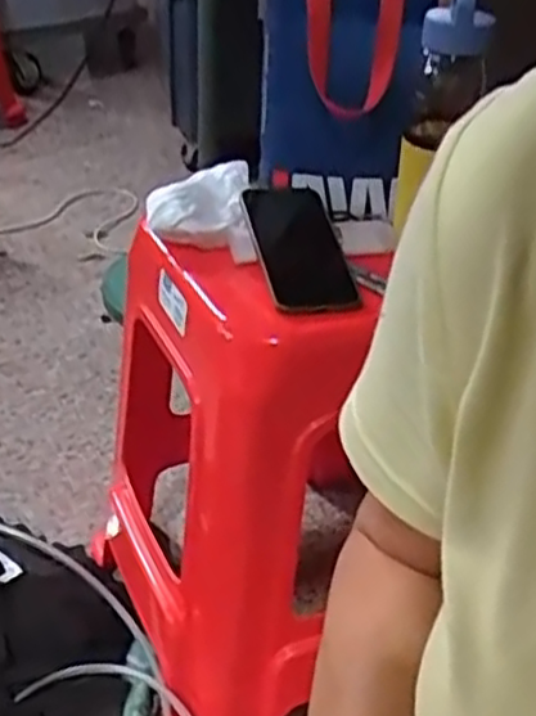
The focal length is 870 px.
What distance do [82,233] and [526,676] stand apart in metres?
1.837

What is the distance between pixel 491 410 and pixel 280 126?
0.626 metres

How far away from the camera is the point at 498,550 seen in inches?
10.52

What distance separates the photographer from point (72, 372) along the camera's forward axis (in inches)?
59.01

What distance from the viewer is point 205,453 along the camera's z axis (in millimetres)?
770

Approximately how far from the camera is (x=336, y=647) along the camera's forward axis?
1.289ft

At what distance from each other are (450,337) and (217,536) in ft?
1.817

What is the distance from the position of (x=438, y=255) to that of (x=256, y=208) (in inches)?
24.36

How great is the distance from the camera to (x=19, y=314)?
5.403 feet

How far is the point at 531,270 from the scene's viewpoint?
247 mm

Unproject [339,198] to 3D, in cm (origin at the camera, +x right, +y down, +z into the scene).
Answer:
(7.1, -15.5, 87.0)

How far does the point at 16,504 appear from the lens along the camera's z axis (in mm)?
1207

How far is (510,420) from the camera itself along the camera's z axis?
0.260m

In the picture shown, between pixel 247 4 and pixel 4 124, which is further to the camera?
pixel 4 124

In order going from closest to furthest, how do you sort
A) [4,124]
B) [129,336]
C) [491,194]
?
[491,194] → [129,336] → [4,124]

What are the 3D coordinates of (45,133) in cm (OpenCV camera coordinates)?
(-56.3, -56.7, 233.1)

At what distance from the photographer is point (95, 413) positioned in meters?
1.414

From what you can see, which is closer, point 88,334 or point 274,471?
point 274,471

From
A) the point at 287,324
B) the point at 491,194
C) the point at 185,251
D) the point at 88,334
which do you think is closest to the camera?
the point at 491,194

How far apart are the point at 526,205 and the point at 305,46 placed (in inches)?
23.80

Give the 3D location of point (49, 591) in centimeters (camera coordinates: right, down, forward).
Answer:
(-24.6, 26.3, 97.3)

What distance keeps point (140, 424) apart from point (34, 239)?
39.91 inches
